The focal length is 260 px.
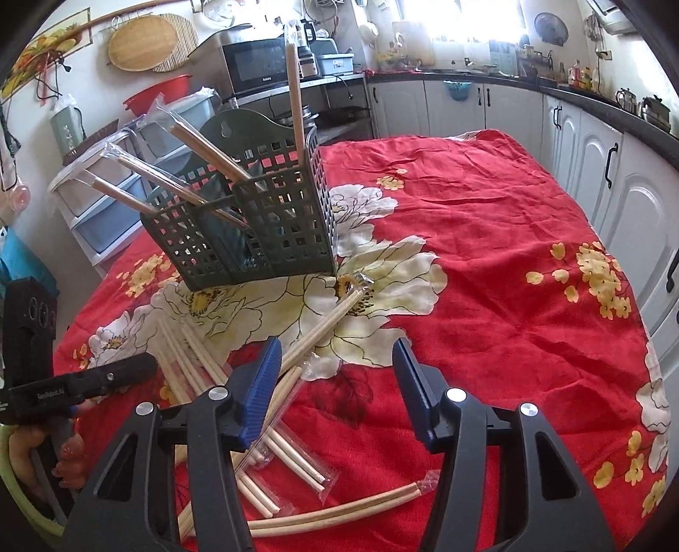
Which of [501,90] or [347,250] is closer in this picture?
[347,250]

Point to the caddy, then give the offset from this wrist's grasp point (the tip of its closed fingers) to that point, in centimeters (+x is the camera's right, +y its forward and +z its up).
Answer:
[288, 239], offset (-4.2, 8.8, 7.0)

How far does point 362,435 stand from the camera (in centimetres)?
13.2

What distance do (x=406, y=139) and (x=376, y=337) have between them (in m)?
0.468

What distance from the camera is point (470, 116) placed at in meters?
1.318

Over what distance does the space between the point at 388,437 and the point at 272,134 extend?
0.855 feet

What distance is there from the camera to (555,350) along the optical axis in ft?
0.426

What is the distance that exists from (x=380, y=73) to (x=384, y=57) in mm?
478

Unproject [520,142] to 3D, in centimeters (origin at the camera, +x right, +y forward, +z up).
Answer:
(122.1, 123.2, 91.6)

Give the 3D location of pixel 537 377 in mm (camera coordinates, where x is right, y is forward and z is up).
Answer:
(129, 121, -62)

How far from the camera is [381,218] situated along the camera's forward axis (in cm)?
27.7

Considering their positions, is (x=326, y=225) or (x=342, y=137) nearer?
(x=326, y=225)

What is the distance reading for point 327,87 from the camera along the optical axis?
1.678 meters

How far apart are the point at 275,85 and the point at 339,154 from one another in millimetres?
860

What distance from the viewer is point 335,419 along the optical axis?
0.141m

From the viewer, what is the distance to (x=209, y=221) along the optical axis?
8.10 inches

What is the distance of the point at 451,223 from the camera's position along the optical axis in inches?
9.68

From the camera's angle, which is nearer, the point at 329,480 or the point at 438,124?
the point at 329,480
